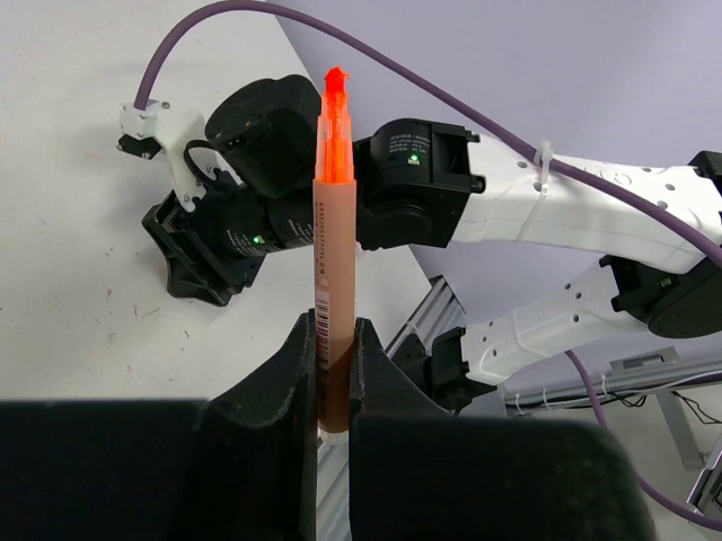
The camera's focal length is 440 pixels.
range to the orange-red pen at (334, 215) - 0.11 metres.
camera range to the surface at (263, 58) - 0.67 metres.
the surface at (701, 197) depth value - 0.29 metres.
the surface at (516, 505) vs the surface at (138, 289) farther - The surface at (138, 289).
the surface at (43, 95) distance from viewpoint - 0.40 metres.
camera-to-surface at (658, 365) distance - 0.73 metres.
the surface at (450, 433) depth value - 0.03 metres.
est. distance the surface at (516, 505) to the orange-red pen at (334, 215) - 0.08 metres.
